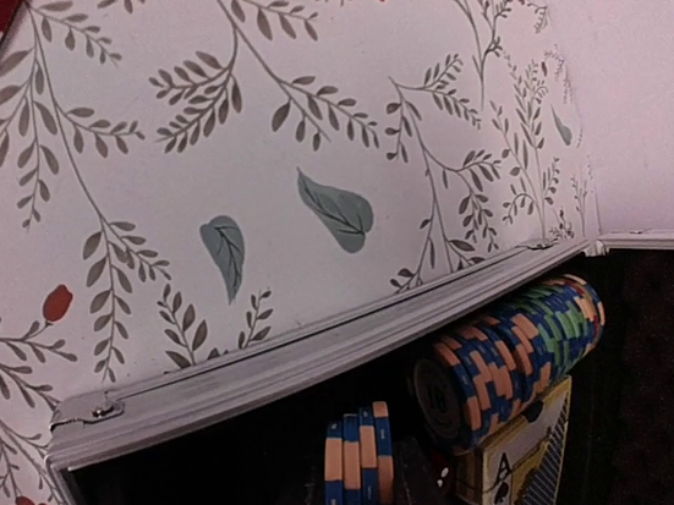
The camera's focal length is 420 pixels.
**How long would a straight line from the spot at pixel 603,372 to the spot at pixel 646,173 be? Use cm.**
Approximately 13.2 centimeters.

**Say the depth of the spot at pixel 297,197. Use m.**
Approximately 0.124 meters.

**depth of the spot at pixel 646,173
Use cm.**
Approximately 20.4 centimeters.

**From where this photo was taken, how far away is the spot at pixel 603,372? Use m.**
Approximately 0.160 meters.

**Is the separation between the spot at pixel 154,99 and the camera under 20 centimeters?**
Yep.

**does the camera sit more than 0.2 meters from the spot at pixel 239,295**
Nope.

